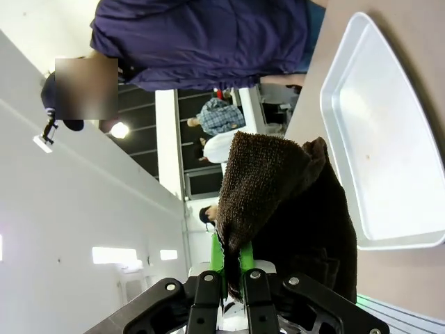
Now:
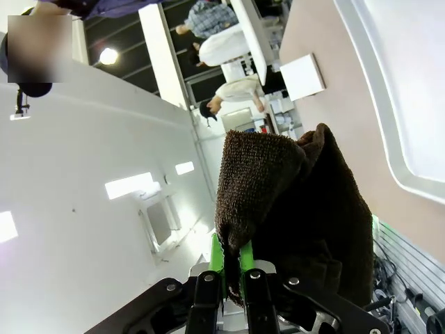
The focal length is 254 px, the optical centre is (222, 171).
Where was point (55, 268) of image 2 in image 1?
[28, 306]
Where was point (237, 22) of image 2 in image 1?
[244, 125]
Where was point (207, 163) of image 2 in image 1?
[191, 254]
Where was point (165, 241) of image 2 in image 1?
hidden
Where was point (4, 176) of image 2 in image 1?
[5, 202]
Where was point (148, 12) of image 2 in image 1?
[163, 97]
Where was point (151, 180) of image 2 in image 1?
[135, 257]
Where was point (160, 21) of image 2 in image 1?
[173, 109]
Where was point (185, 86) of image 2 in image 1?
[184, 177]
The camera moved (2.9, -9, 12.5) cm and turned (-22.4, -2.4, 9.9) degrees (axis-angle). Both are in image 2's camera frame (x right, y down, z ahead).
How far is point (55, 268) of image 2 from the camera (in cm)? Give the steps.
In image 1: (28, 306)
Lens distortion: too large to triangulate
Depth ≈ 146.1 cm
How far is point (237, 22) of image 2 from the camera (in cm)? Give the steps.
In image 1: (244, 125)
Lens distortion: too large to triangulate
Depth ≈ 358.0 cm
